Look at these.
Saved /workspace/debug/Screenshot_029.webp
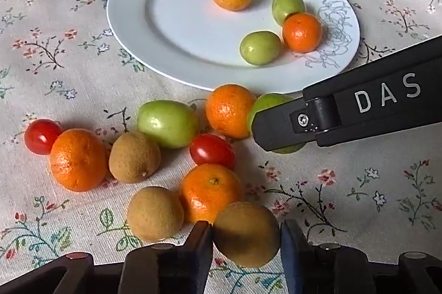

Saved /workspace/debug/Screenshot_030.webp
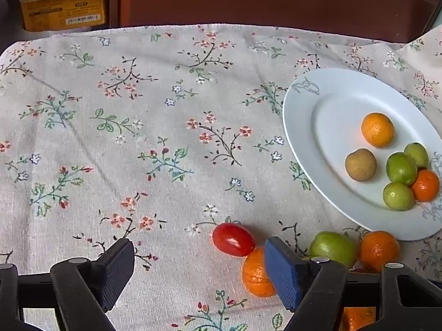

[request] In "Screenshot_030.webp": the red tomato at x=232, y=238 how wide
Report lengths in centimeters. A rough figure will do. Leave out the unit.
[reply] 2
